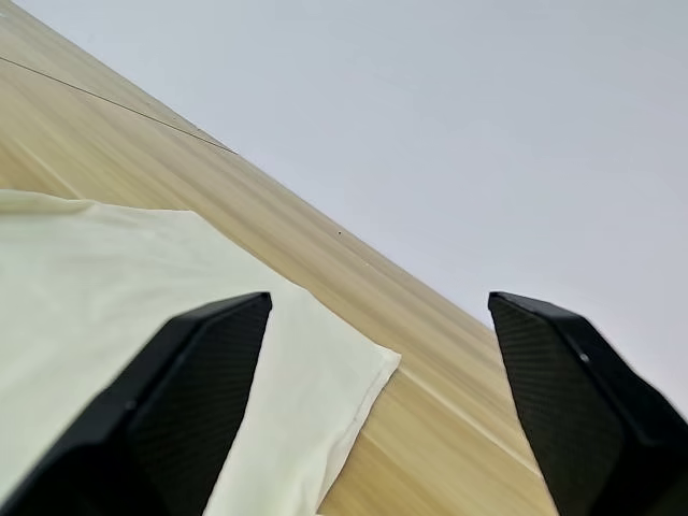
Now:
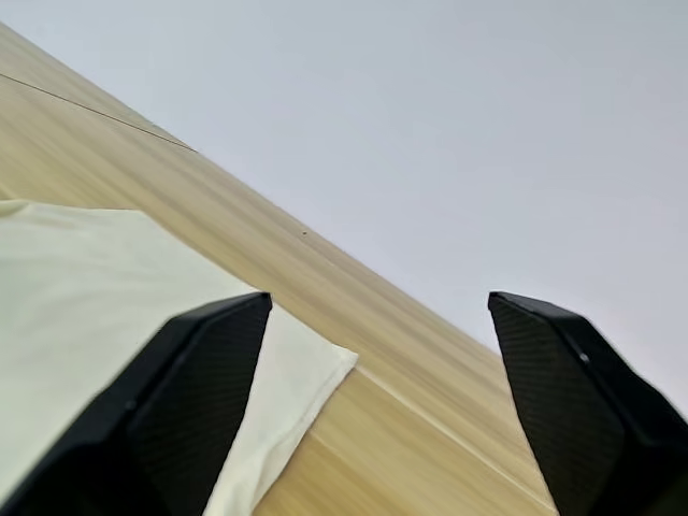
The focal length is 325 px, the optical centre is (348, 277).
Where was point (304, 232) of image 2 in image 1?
[341, 232]
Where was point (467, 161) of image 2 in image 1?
[511, 160]
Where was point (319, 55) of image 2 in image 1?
[360, 56]
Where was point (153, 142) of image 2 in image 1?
[199, 145]
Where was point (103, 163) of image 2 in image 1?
[157, 167]
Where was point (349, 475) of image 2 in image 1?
[402, 477]
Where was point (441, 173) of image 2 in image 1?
[483, 173]
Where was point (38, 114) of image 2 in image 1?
[96, 119]
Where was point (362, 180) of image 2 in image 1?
[401, 180]
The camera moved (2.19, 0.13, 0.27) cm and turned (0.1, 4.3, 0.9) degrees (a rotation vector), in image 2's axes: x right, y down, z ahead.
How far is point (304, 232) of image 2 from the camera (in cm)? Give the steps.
Match in image 1: (341, 232)
Lens distortion: small
Corrected for the turn = (341, 232) rotated by (-0.1, -4.3, -0.9) degrees = (316, 233)
Shift in x = 316 - 304 = 12 px
Pixels from centre = 316 - 348 = -32 px
Depth = (focal length * move right - pixels from centre * move ahead) / shift = (325 * 2.19 - (-32) * 0.27) / 12 = (711.75 - (-8.64)) / 12 = 720.39 / 12 = 60.0 cm
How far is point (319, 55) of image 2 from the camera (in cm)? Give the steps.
Match in image 1: (360, 56)
Lens distortion: small
Corrected for the turn = (360, 56) rotated by (-0.1, -4.3, -0.9) degrees = (332, 57)
Shift in x = 332 - 319 = 13 px
Pixels from centre = 332 - 348 = -16 px
Depth = (focal length * move right - pixels from centre * move ahead) / shift = (325 * 2.19 - (-16) * 0.27) / 13 = (711.75 - (-4.32)) / 13 = 716.07 / 13 = 55.1 cm
